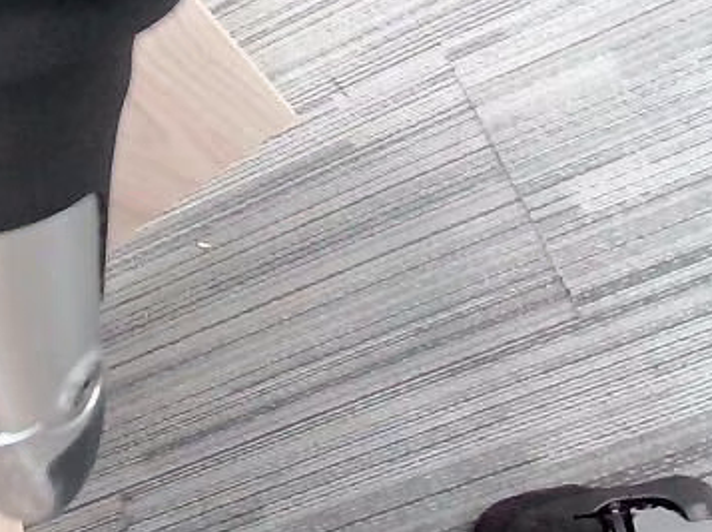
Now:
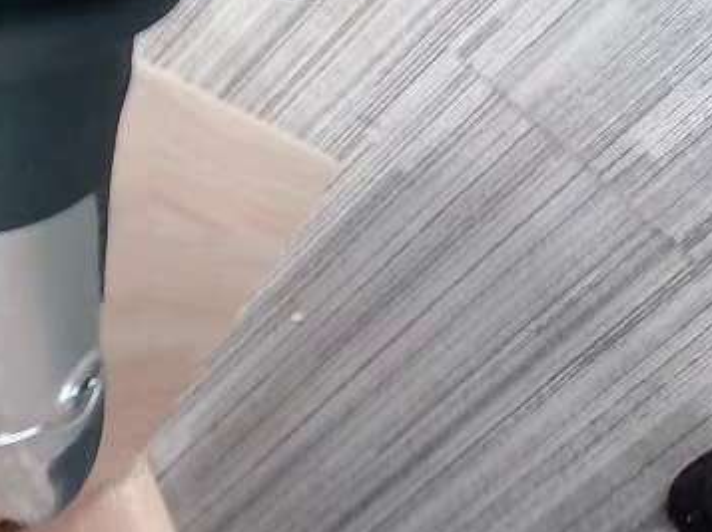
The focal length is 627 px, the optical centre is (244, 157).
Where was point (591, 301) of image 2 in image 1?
[475, 321]
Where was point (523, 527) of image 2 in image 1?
[335, 499]
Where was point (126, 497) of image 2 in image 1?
out of view
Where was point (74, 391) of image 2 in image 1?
on the gripper
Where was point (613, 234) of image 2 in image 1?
[519, 268]
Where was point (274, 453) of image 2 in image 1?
[133, 363]
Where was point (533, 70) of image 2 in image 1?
[508, 95]
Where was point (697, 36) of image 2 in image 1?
[666, 116]
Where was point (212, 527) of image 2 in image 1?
hidden
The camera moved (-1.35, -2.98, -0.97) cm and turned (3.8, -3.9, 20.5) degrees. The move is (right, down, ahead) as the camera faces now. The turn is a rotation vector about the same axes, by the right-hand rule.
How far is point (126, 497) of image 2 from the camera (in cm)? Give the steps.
In image 1: out of view, so can't triangulate
Depth by eye ≈ 66.3 cm
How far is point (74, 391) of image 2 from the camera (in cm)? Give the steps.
In image 1: it moves with the camera, so can't triangulate
Depth by eye ≈ 8.2 cm
